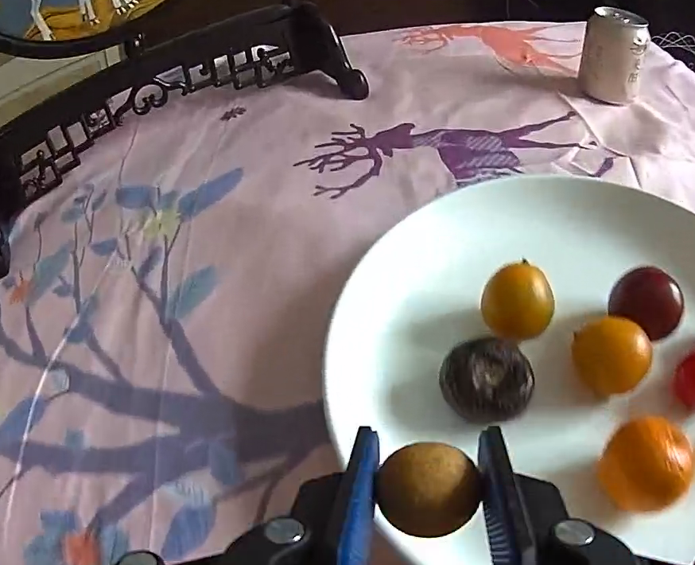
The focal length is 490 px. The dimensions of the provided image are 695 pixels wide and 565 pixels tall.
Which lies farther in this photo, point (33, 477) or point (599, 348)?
point (33, 477)

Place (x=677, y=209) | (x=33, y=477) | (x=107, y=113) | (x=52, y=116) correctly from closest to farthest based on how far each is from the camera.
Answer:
(x=33, y=477) < (x=677, y=209) < (x=52, y=116) < (x=107, y=113)

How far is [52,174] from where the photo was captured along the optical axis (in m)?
0.41

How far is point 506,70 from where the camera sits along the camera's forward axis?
0.46 metres

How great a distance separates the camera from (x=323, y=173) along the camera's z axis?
354 mm

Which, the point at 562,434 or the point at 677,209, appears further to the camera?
the point at 677,209

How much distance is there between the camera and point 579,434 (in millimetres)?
194

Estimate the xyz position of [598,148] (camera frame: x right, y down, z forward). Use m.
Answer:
(0.198, -0.112, 0.347)

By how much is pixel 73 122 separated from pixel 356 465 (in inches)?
17.03

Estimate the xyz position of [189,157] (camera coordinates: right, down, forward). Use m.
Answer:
(-0.140, -0.109, 0.405)

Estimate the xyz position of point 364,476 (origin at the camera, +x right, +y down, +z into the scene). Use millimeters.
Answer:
(3, 42, 101)

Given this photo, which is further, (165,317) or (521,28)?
(521,28)

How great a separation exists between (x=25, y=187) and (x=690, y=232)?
1.799ft

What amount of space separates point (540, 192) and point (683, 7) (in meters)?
2.05

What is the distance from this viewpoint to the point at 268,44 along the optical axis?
1.462 feet

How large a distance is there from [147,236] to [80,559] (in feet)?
0.73

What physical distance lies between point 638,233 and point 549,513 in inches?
9.32

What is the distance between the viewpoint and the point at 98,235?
35.4 cm

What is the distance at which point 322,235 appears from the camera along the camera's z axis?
0.995 feet

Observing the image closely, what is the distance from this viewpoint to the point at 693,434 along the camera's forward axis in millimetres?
180

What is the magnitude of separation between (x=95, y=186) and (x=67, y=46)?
0.434ft

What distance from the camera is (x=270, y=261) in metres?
0.30

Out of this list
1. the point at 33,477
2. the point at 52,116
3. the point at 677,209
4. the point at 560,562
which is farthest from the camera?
the point at 52,116
